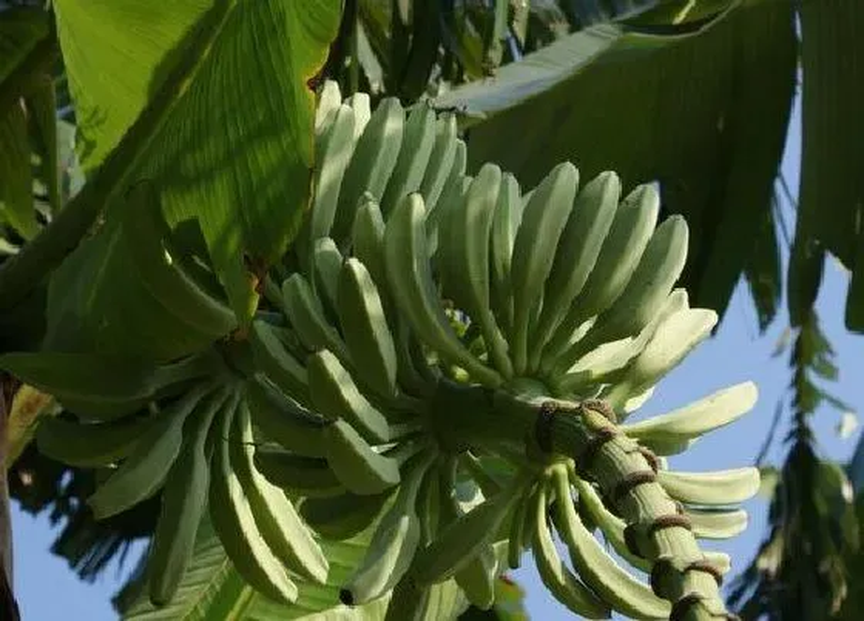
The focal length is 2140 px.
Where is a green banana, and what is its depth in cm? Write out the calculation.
Position in the image: (182, 504)
Edges: (156, 604), (212, 395)
Size in the image = sqrt((212 - 156)**2 + (604 - 395)**2) = 216 px
Real size ~ 16.0 cm
Depth = focal length * real size / size in the image = 2140 * 16.0 / 216 = 158.5 cm
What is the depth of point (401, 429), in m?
1.518
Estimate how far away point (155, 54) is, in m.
1.806
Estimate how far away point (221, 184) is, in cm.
163.6
